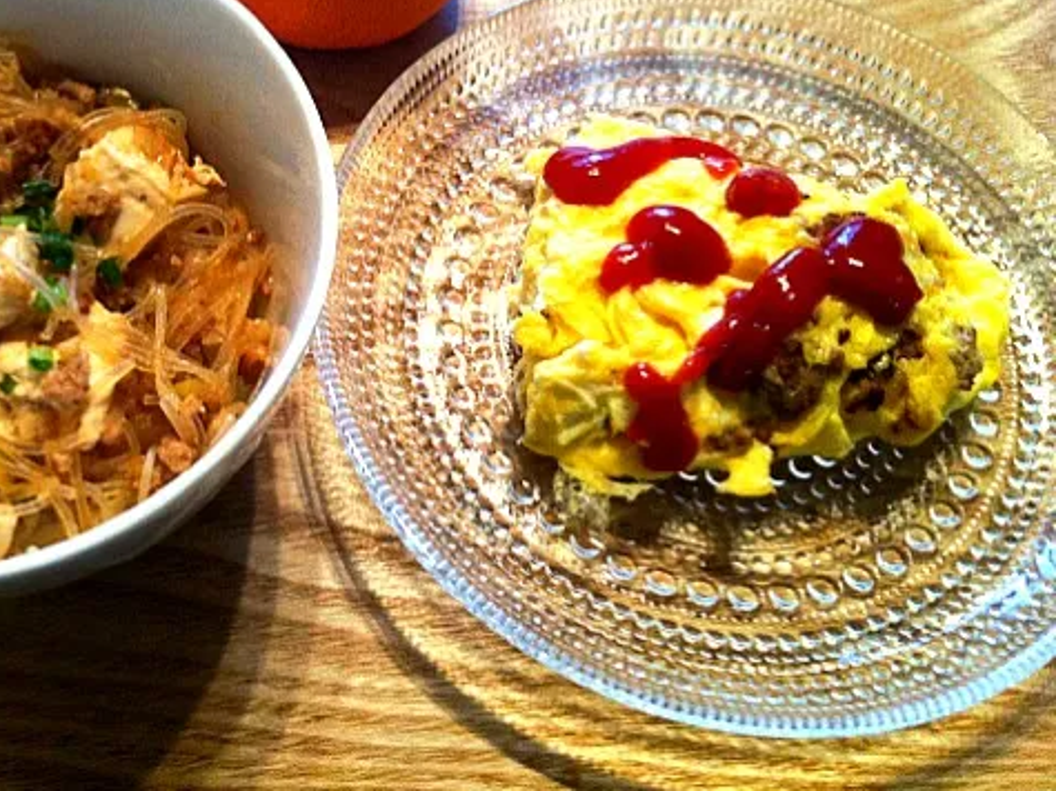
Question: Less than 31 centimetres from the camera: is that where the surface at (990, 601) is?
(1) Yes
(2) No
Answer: (2)

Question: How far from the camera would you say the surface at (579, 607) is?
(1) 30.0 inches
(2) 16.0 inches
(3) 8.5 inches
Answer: (2)

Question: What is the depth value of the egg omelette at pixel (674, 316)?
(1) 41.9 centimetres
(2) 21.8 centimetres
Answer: (1)

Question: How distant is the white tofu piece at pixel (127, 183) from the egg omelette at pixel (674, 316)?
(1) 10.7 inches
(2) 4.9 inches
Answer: (2)

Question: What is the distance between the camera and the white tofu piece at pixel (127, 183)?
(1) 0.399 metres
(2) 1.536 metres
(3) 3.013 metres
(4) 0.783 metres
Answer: (1)

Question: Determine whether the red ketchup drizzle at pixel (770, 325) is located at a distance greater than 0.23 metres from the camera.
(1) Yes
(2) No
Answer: (1)

